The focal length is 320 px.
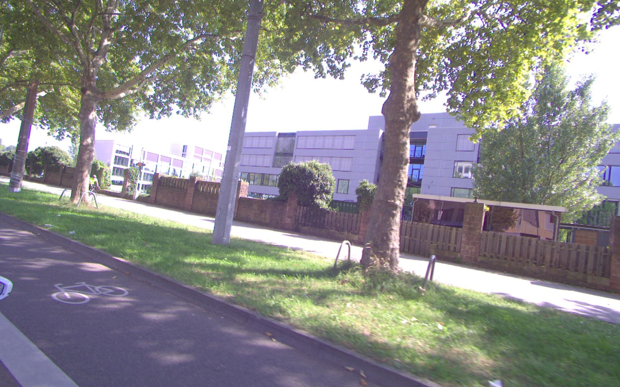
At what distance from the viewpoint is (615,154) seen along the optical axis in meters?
36.8

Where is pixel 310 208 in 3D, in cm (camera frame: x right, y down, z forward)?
(-4, 35, 1764)

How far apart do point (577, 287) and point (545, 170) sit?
12478 mm

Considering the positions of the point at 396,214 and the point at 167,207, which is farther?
the point at 167,207

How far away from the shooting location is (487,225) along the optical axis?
14141 mm

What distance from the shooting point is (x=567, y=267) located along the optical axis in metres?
11.6

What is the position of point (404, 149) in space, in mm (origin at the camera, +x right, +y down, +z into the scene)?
(1924, -1043, 6585)

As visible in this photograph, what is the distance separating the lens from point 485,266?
1288cm

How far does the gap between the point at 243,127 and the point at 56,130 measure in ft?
118

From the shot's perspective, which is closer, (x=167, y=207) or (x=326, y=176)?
(x=326, y=176)

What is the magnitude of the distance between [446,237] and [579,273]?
4.55 meters

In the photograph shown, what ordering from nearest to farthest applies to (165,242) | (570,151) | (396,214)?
1. (396,214)
2. (165,242)
3. (570,151)

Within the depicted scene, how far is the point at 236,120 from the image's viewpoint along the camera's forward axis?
940cm

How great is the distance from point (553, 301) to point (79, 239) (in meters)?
11.2

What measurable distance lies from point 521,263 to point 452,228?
9.00 feet

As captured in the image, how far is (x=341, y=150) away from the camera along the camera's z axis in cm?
5610

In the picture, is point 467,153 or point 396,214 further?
point 467,153

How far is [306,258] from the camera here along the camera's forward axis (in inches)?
369

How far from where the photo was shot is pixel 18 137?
18.1 metres

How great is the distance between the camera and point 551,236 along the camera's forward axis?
12878 millimetres

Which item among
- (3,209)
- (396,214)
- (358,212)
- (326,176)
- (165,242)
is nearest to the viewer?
(396,214)

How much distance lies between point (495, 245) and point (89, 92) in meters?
18.4

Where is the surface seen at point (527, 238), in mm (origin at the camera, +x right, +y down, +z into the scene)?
(8276, 1341, 12224)
